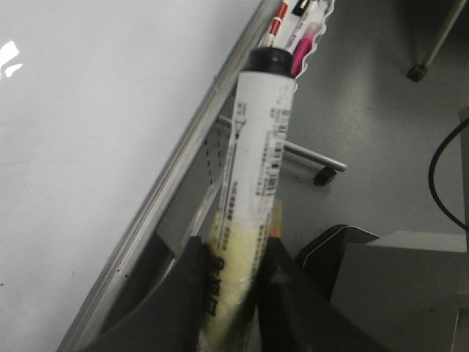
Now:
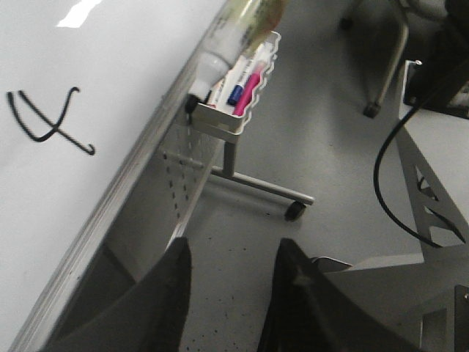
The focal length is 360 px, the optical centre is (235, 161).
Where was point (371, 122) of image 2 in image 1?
[415, 87]
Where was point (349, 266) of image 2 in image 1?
[376, 238]
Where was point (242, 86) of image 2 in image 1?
[292, 52]
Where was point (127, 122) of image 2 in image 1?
[177, 107]
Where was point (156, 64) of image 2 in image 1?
[210, 38]
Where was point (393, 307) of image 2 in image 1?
[425, 293]
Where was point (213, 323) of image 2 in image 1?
hidden
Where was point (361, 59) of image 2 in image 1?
[412, 15]
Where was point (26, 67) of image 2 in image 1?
[74, 47]
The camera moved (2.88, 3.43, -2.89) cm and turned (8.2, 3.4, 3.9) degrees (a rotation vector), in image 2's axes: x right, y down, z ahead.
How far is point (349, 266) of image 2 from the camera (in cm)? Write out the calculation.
Same point in image 1: (376, 238)
Lens distortion: small
Corrected for the turn = (376, 238) rotated by (-8.2, -3.4, -3.9) degrees = (364, 282)
Disparity in y = 282 - 266 = 16 px
Pixels from centre = 282 - 161 = 121 px
Depth = (focal length * move down - pixels from centre * move ahead) / disparity = (360 * 3.43 - 121 * (-2.89)) / 16 = (1234.8 - (-349.69)) / 16 = 1584.49 / 16 = 99.0 cm
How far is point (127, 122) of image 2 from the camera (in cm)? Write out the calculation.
Same point in image 1: (177, 107)
Lens distortion: small
Corrected for the turn = (177, 107) rotated by (-8.2, -3.4, -3.9) degrees = (154, 163)
Disparity in y = 163 - 122 = 41 px
Pixels from centre = 163 - 161 = 2 px
Depth = (focal length * move down - pixels from centre * move ahead) / disparity = (360 * 3.43 - 2 * (-2.89)) / 41 = (1234.8 - (-5.78)) / 41 = 1240.58 / 41 = 30.3 cm
